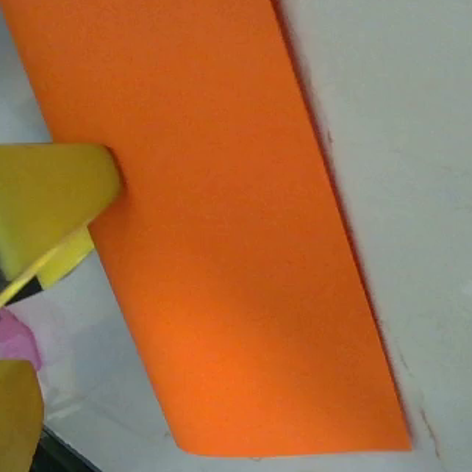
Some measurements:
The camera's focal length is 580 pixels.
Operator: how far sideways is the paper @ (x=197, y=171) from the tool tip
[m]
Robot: 0.029 m to the left
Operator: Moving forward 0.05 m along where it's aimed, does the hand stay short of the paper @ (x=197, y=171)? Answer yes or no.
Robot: yes
